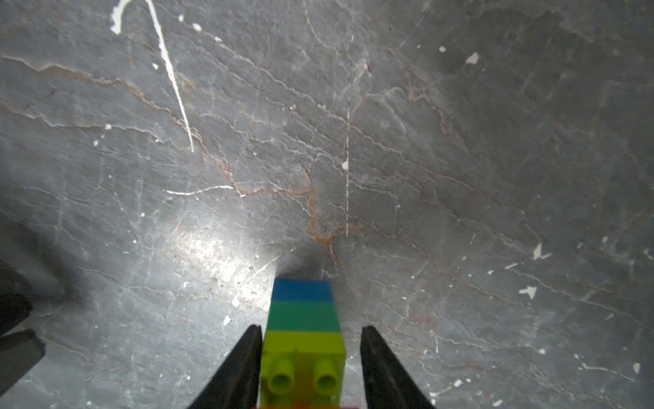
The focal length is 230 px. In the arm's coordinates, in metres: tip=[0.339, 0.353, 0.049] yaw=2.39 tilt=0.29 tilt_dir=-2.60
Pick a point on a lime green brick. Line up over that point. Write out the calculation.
Lime green brick: at (304, 345)
Spot straight below the gripper: (317, 335)
Offset right in the picture ~ -0.006 m
Offset up in the picture ~ 0.003 m
Picture right, in the arm's axes = (cos(yaw), sin(yaw)) = (cos(2.39), sin(2.39)) = (-0.731, 0.683)
Picture up, in the arm's axes = (-sin(yaw), cos(yaw)) = (-0.683, -0.731)
Move = offset right * picture right + offset up * picture up = -0.006 * (-0.731, 0.683) + 0.003 * (-0.683, -0.731) = (0.002, -0.006) m
Goal = tip + move = (0.339, 0.353) + (0.002, -0.006) = (0.341, 0.347) m
Length of the move = sqrt(0.002**2 + (-0.006)**2) = 0.006 m
Already lined up (within 0.02 m)? 0.006 < 0.02, so yes
